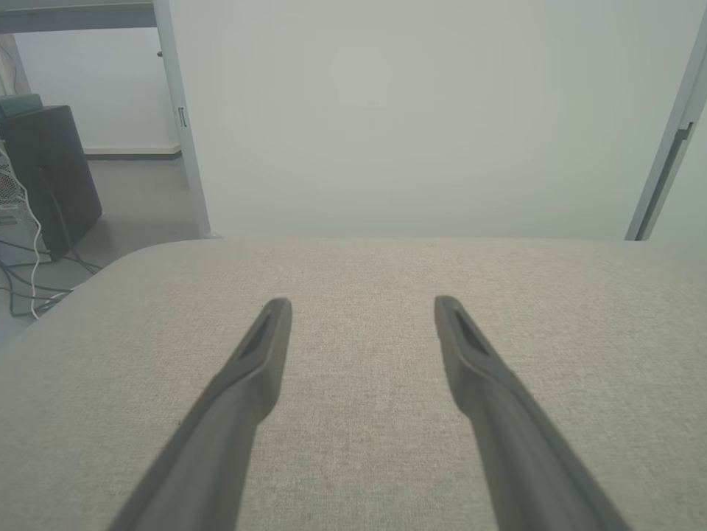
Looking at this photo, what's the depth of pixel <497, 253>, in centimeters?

43.3 cm

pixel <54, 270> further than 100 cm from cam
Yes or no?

yes

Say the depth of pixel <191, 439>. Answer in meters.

0.066 m

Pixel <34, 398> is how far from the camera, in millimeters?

265 mm

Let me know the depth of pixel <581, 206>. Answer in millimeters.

743 mm

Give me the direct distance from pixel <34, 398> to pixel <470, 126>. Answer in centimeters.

69.5 cm

